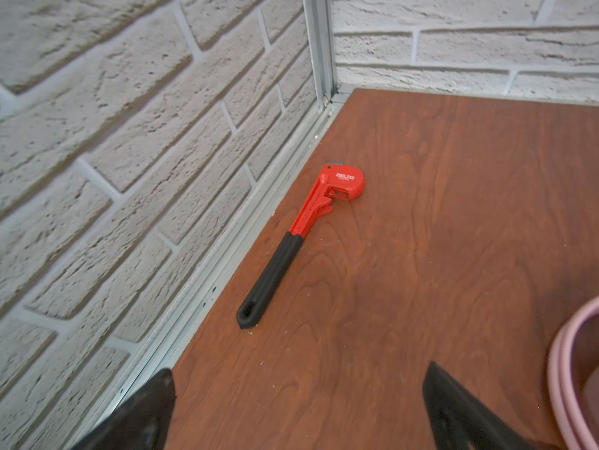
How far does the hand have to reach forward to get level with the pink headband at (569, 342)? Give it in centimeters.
6.7 centimeters
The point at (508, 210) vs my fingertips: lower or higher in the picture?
Higher
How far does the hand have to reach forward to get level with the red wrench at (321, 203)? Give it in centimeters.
22.7 centimeters
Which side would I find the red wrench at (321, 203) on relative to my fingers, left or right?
Right
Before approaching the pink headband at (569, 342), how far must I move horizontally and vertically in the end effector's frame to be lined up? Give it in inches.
7.8 inches right, 2.4 inches down
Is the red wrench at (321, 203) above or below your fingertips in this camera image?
Above
